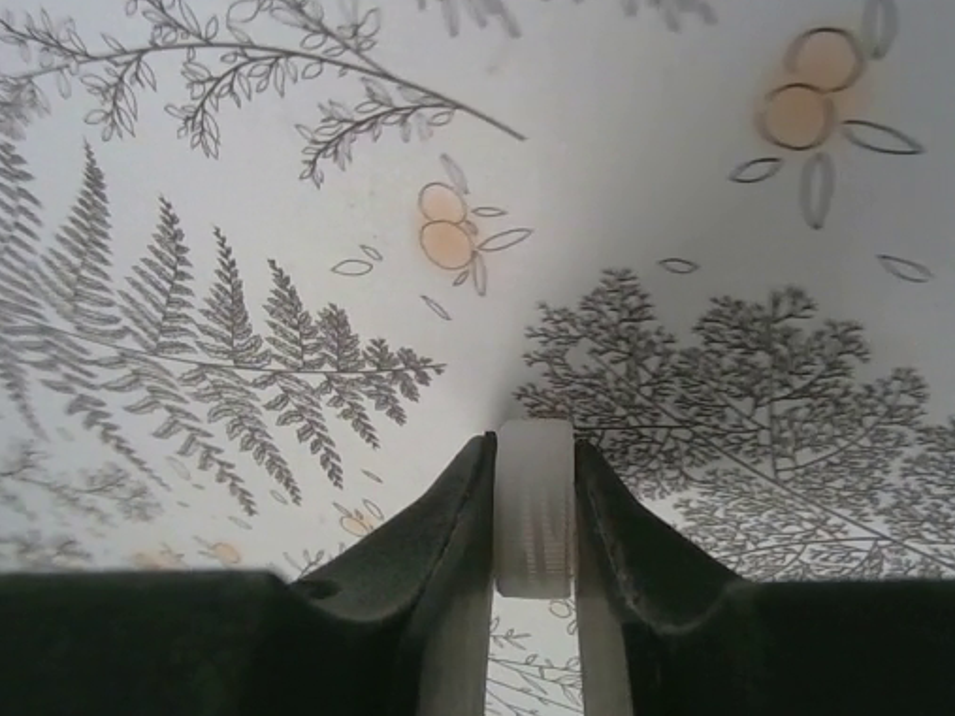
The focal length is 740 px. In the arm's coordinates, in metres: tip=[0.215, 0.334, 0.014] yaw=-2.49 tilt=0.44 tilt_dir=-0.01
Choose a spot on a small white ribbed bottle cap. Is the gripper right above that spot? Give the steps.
Small white ribbed bottle cap: at (535, 511)
Spot straight below the gripper: (533, 455)
Error right in the picture: about 0.006 m
Error up in the picture: about 0.000 m
Picture right, in the arm's axes = (cos(yaw), sin(yaw)) = (cos(-2.49), sin(-2.49)) = (-0.795, -0.606)
Picture up, in the arm's axes = (-sin(yaw), cos(yaw)) = (0.606, -0.795)
Move = error right * picture right + error up * picture up = 0.006 * (-0.795, -0.606) + 0.000 * (0.606, -0.795) = (-0.005, -0.004) m
New position = tip + move = (0.215, 0.334) + (-0.005, -0.004) = (0.210, 0.330) m
Distance to move = sqrt((-0.005)^2 + (-0.004)^2) = 0.006 m
Lined up (within 0.02 m)? 0.006 < 0.02, so yes
